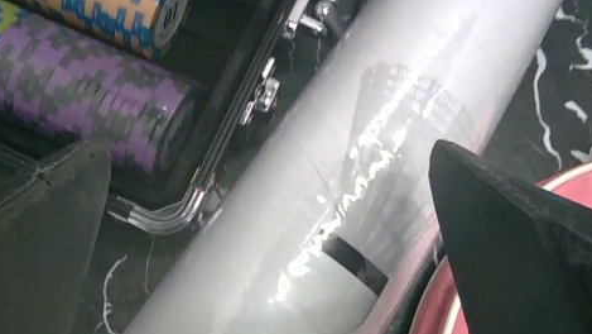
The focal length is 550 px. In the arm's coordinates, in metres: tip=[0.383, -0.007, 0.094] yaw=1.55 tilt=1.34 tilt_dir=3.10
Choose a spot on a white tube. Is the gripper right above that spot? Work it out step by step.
White tube: pixel (273, 304)
Where the gripper would land: (262, 175)
Gap right in the picture ≈ 0.003 m
Gap up in the picture ≈ -0.038 m
Picture right, in the arm's axes = (cos(yaw), sin(yaw)) = (cos(1.55), sin(1.55)) = (0.021, 1.000)
Picture up, in the arm's axes = (-sin(yaw), cos(yaw)) = (-1.000, 0.021)
Move = gap right × picture right + gap up × picture up = 0.003 × (0.021, 1.000) + (-0.038) × (-1.000, 0.021) = (0.038, 0.002) m
Target = tip + move = (0.383, -0.007) + (0.038, 0.002) = (0.421, -0.005) m
Length of the move = √(0.038² + 0.002²) = 0.038 m
Lined up (within 0.02 m)? 0.038 ≥ 0.02, so no
